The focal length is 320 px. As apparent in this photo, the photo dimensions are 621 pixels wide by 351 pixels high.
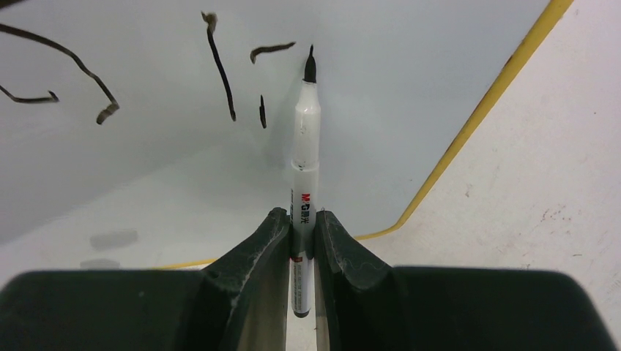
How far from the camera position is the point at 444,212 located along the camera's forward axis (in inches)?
11.08

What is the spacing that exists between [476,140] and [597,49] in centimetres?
13.4

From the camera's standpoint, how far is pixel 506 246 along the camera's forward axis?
0.290 metres

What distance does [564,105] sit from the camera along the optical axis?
280 millimetres

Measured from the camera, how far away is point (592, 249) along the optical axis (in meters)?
0.297

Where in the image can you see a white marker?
[306, 140]

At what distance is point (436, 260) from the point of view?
28.5 centimetres

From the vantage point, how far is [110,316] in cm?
2.9

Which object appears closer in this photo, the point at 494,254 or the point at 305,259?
the point at 305,259

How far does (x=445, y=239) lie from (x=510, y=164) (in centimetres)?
8.8

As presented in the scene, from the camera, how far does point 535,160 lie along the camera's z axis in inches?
11.16

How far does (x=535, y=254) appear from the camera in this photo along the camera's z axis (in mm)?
293

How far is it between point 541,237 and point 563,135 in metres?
0.095

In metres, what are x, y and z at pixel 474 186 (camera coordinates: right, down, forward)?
(0.148, 0.011, 0.281)

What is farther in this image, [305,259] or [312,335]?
[312,335]

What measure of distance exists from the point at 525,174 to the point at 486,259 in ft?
0.280

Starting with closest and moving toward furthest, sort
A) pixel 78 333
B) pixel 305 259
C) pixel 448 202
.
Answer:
pixel 78 333 < pixel 305 259 < pixel 448 202

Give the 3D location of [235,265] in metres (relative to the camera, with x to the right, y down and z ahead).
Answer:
(-0.018, 0.023, 0.080)
